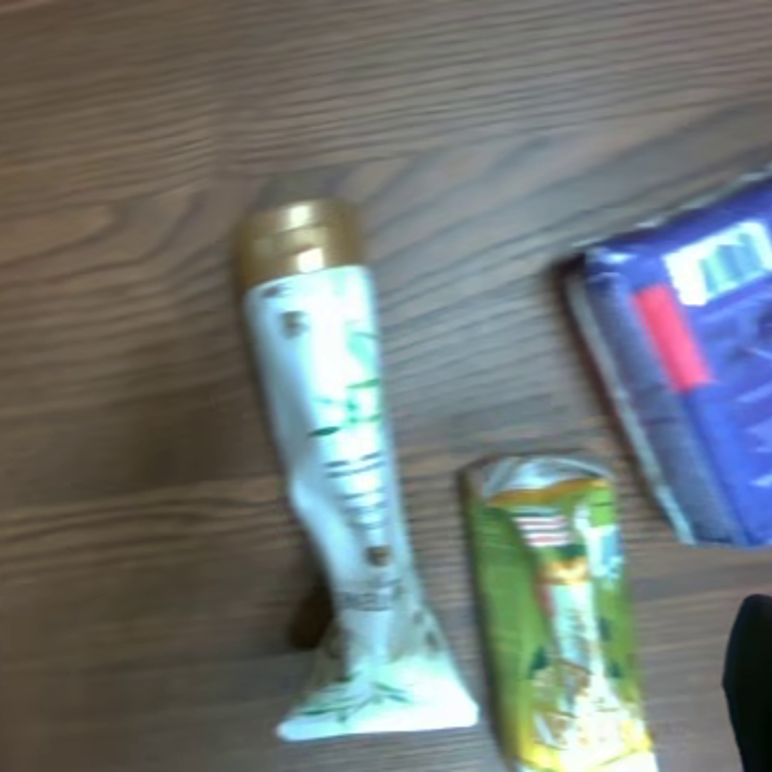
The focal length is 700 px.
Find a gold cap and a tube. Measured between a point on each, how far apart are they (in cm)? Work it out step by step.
Gold cap: at (299, 236), depth: about 24.7 cm
Tube: at (384, 687), depth: about 24.9 cm
Offset across the image: about 16.4 cm
Depth offset = 24.9 - 24.7 = 0.2 cm
Total distance = sqrt(offset across the image^2 + depth offset^2) = sqrt(16.4^2 + 0.2^2) = 16.4 cm
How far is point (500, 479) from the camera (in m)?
0.262
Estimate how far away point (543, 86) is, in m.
0.288
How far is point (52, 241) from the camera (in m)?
0.295
